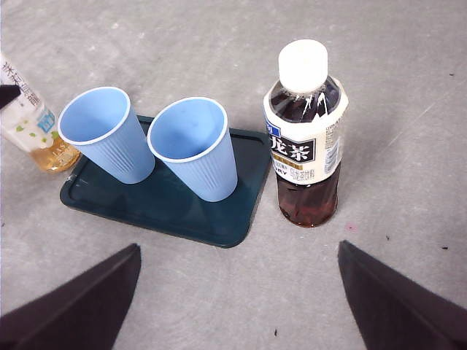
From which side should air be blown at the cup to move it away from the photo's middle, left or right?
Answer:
Right
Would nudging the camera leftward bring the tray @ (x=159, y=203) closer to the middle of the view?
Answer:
Yes
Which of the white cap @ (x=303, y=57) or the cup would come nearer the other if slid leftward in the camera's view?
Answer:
The white cap
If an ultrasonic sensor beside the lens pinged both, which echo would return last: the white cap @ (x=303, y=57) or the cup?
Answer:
The cup
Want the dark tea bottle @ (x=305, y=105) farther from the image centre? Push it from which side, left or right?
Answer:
Left
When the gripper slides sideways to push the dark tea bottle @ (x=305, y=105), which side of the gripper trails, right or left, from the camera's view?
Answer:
Left
